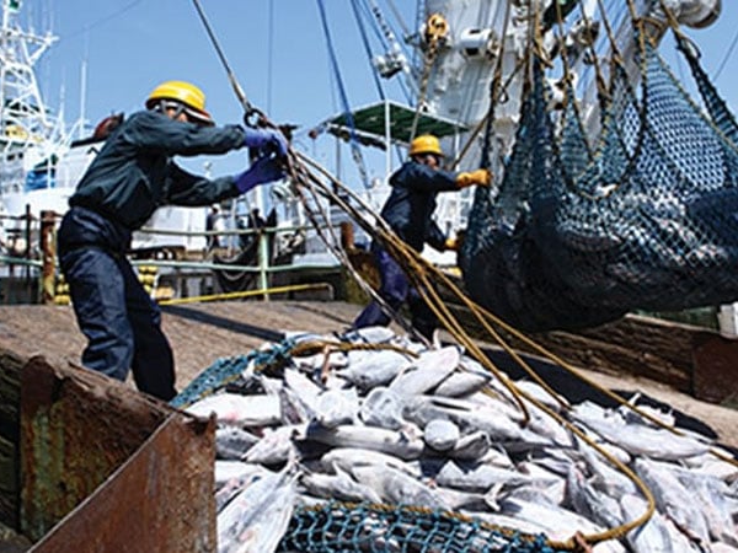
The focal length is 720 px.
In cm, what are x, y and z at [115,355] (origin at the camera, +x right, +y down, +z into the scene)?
(-108, 34, 310)

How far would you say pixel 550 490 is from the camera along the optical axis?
87.3 inches

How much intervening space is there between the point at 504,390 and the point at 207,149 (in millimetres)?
1646

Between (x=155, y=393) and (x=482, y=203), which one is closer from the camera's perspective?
(x=155, y=393)

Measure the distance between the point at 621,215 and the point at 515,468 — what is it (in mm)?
1622

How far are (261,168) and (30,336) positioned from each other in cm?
187

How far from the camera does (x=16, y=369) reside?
6.95ft

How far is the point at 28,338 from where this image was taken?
4.24 m

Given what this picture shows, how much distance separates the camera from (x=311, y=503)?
81.7 inches

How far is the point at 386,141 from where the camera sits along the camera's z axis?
16.1 m

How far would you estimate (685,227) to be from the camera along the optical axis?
3.35 metres

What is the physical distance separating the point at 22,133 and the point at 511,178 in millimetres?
23433

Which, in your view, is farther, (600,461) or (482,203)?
(482,203)

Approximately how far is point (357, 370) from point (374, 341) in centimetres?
52

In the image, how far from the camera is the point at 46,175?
2100cm

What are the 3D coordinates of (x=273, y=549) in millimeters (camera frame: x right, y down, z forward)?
(-239, 690, 1820)

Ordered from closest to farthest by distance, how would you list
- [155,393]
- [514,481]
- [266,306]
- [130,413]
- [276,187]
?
[130,413]
[514,481]
[155,393]
[266,306]
[276,187]

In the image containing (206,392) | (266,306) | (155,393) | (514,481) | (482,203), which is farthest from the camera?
(266,306)

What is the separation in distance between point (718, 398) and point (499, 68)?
8.06 ft

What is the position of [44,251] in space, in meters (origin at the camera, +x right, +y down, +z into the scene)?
(-2.75, -0.21, 6.24)

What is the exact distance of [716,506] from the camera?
229 cm

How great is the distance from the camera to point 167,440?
148cm

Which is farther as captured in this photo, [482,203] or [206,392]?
[482,203]
